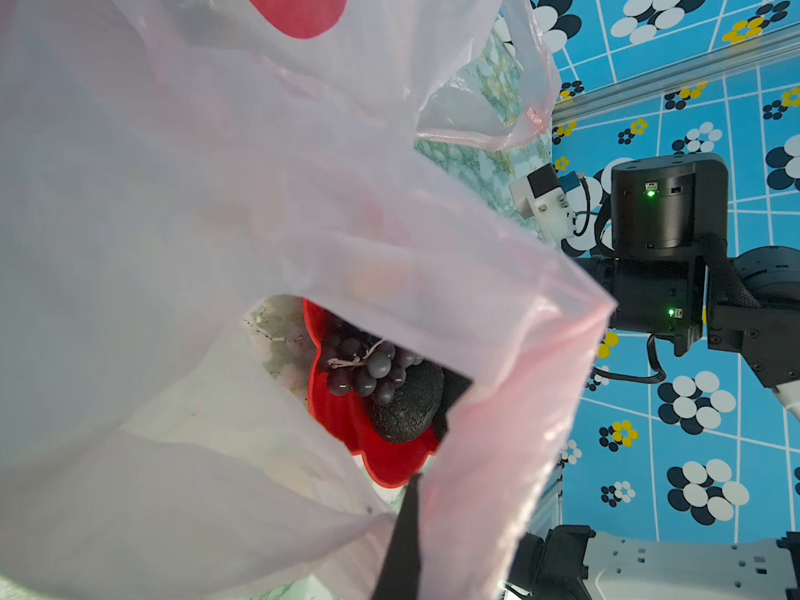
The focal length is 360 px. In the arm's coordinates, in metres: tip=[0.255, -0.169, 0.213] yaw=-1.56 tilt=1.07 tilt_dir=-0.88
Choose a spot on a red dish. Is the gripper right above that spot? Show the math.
Red dish: at (394, 463)
Going straight down, the gripper lands at: (420, 493)
Error right in the picture ≈ 0.176 m (measured in the arm's xy plane; from this camera angle, the point appears left of the landing spot)
Error up in the picture ≈ -0.068 m (measured in the arm's xy plane; from this camera angle, the point appears above the landing spot)
Picture right, in the arm's axes = (cos(yaw), sin(yaw)) = (cos(-1.56), sin(-1.56)) = (0.011, -1.000)
Picture up, in the arm's axes = (-sin(yaw), cos(yaw)) = (1.000, 0.011)
Move = error right × picture right + error up × picture up = 0.176 × (0.011, -1.000) + (-0.068) × (1.000, 0.011) = (-0.066, -0.177) m
New position = tip + move = (0.255, -0.169) + (-0.066, -0.177) = (0.189, -0.346) m
Distance to move = √((-0.066)² + (-0.177)²) = 0.189 m
Lined up (within 0.02 m)? 0.189 ≥ 0.02, so no
